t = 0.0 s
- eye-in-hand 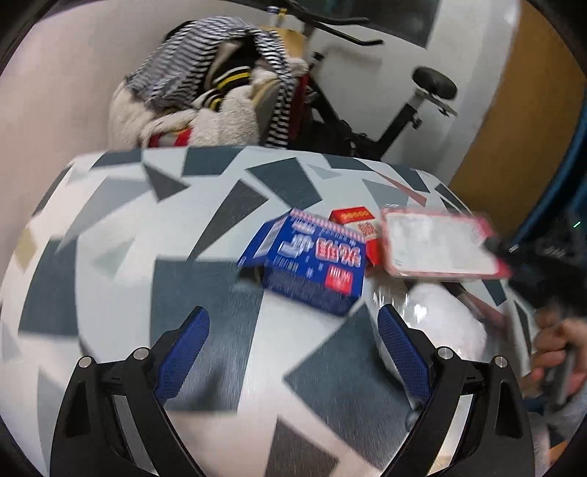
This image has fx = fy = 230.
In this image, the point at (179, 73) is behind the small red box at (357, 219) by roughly 193 millimetres.
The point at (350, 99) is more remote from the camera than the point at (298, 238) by 829 millimetres.
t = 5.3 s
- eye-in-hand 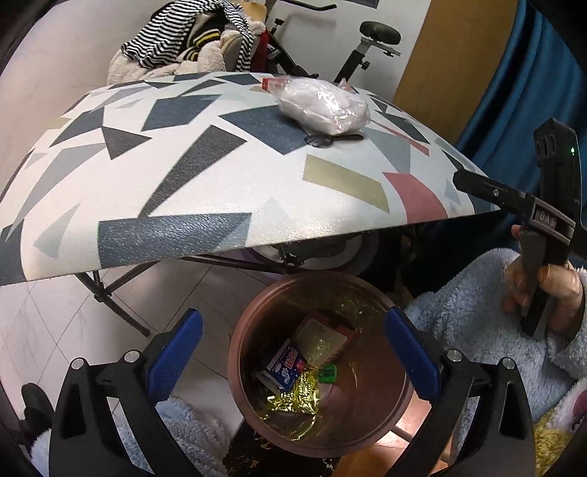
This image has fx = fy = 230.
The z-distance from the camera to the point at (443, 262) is 566 millimetres.
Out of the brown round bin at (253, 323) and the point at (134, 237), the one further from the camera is the brown round bin at (253, 323).
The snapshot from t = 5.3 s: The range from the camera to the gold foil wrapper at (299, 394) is 395 millimetres.
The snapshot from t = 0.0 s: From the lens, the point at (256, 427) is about 121 millimetres away.
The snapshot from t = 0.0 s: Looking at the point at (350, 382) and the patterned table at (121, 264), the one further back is the patterned table at (121, 264).
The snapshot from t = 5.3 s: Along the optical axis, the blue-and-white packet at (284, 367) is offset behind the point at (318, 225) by 218 millimetres.
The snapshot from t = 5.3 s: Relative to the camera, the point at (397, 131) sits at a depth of 365 millimetres.
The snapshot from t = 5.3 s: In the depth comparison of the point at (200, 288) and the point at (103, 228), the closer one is the point at (103, 228).
